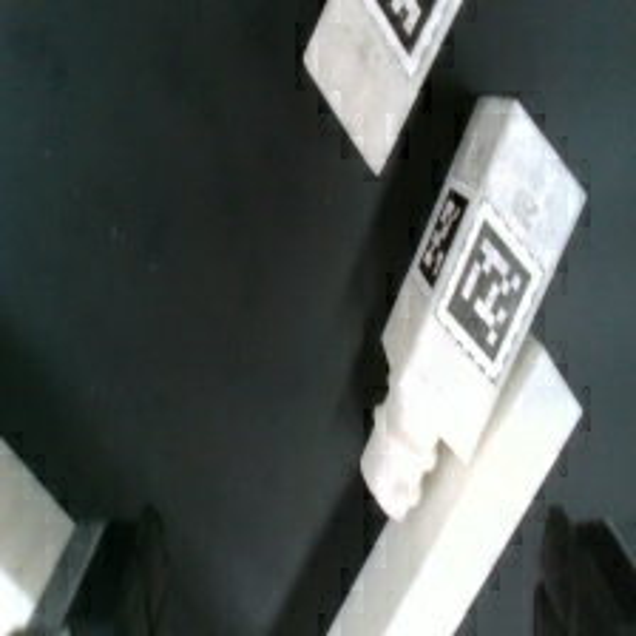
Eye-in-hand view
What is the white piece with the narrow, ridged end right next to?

A plain white bar

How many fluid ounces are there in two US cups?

There are 16 US fluid ounces in two US cups.

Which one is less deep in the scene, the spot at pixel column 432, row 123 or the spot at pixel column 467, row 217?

The spot at pixel column 467, row 217 sits closer.

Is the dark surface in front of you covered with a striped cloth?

No, the dark surface looks plain, with no striped cloth on it.

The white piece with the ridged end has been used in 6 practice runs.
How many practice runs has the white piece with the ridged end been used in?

It has been used in 6 practice runs.

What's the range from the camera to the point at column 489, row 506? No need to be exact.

16cm from the camera.

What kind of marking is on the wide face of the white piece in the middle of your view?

It has a square black-and-white marker with a blocky pixel pattern.

